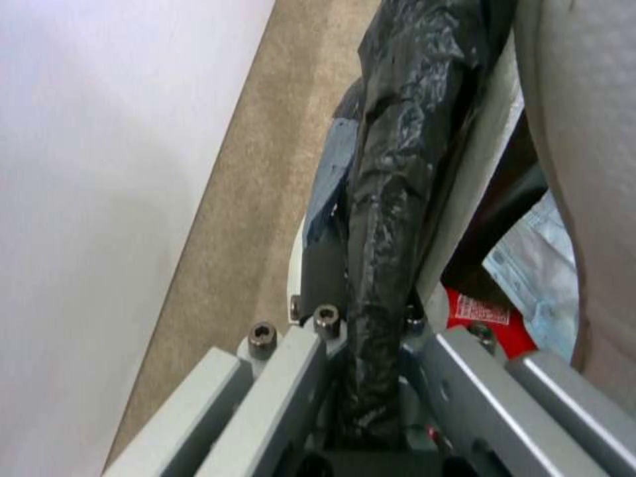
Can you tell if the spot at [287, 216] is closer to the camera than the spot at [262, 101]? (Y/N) Y
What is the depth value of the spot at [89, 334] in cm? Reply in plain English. I'd say 35.5 centimeters.
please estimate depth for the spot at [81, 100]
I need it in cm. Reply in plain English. Depth: 29.2 centimeters.
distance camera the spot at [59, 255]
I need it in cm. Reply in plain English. Roughly 29.5 centimeters.
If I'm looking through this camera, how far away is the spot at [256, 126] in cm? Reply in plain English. It's roughly 65.6 centimeters from the lens.
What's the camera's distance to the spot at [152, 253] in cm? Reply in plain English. 45.0 centimeters.
